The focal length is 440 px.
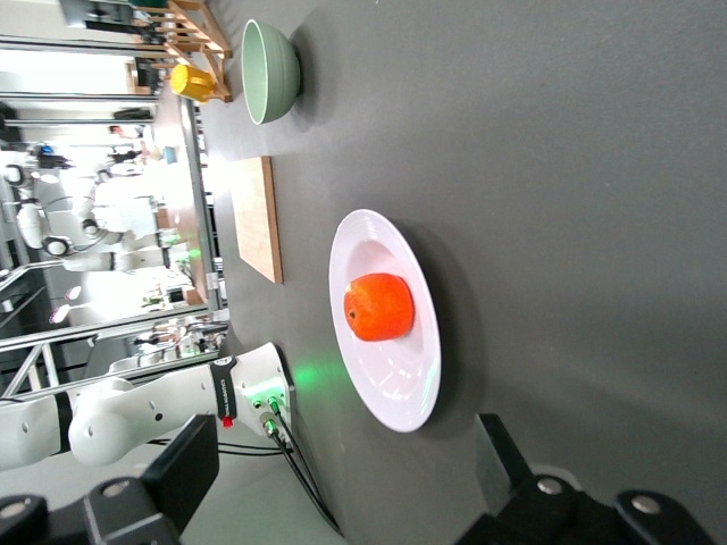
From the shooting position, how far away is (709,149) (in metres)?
0.185

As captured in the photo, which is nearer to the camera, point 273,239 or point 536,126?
point 536,126

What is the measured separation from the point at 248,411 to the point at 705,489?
0.807 m

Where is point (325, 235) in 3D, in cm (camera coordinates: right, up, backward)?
(-5.7, 5.3, -60.0)

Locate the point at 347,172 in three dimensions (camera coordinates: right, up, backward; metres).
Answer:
(-0.023, 0.118, -0.509)

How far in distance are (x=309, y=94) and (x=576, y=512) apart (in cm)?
56.8

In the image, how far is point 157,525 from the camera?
87 mm

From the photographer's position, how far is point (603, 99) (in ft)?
0.732

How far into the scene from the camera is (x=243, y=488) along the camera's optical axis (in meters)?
0.852

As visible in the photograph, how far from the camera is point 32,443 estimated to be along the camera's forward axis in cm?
74.1

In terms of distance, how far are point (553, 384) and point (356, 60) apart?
0.361m

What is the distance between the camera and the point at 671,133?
19.7cm

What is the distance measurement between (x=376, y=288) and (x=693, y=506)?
10.16 inches

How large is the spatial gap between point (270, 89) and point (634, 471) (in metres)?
0.534

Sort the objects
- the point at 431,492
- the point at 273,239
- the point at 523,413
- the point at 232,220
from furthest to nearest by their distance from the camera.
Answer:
the point at 232,220 → the point at 273,239 → the point at 431,492 → the point at 523,413

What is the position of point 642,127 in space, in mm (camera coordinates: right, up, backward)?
(132, 70, -208)

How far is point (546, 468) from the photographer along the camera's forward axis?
294mm

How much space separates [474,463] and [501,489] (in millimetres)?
276

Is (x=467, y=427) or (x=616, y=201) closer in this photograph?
(x=616, y=201)

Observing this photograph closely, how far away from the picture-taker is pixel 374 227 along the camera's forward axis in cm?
40.7

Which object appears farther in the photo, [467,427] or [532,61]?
[467,427]

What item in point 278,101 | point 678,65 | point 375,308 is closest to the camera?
point 678,65

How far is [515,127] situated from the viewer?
27.8 cm
